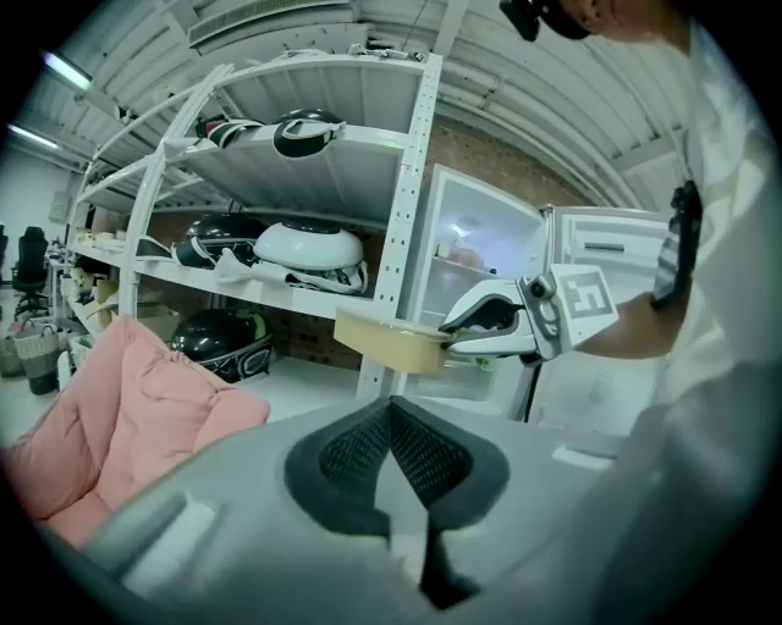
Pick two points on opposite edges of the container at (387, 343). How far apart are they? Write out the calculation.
Physical size ≈ 4.8 cm
Edges: (383, 365), (394, 321)
Size in pixels = √((394 − 383)² + (365 − 321)²) = 45 px
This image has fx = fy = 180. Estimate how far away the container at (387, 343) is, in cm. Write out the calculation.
Depth = focal length × physical size / size in pixels = 180 × 4.8 / 45 = 19.2 cm
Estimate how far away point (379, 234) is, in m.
1.003
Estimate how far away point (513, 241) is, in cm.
69.3
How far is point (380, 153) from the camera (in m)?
0.384
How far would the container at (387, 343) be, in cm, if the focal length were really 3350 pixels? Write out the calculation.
Depth = focal length × physical size / size in pixels = 3350 × 4.8 / 45 = 357.3 cm
